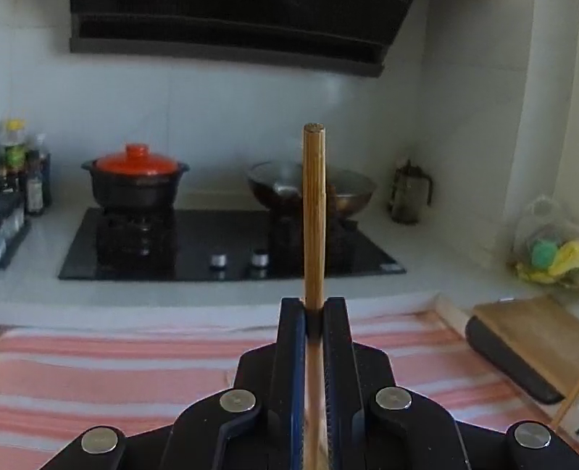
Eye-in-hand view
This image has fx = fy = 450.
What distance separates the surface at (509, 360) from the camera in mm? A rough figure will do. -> 708 mm
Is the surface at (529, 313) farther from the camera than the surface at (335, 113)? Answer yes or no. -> No
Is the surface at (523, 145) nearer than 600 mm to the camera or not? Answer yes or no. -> No
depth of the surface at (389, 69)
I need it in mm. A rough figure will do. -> 1340 mm
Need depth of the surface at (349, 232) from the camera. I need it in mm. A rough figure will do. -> 1104 mm
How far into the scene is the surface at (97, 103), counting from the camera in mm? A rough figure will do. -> 1141 mm
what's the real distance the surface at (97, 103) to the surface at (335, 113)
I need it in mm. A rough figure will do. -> 717 mm
